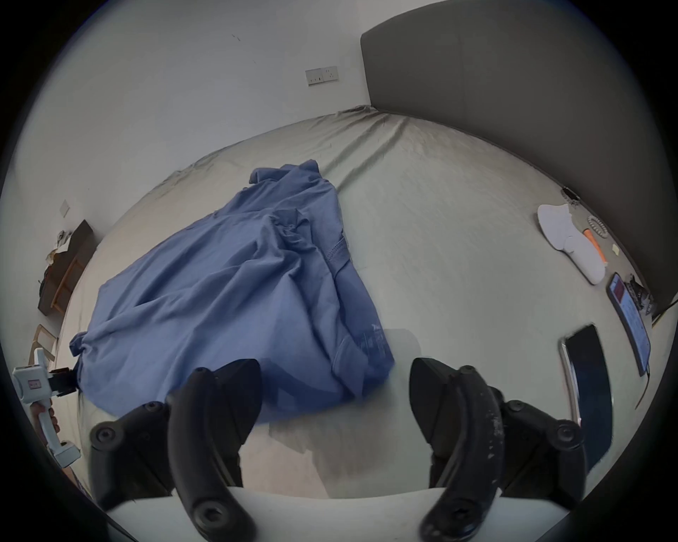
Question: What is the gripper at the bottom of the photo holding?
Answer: The gripper's jaws are open and nothing is held between them.

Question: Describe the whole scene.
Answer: A blue garment lies loosely spread on a pale, sheet-like surface, with a white wall and a dark grey panel behind it. Phones, a white sole-shaped item and some small objects sit along the right side. Black gripper jaws show at the bottom, and part of another white and black device is at the left edge.

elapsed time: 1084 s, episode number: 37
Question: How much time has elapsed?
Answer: 1084 s

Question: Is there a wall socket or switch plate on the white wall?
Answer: Yes, there is.

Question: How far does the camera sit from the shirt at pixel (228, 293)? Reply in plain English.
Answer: I'd say 19 cm.

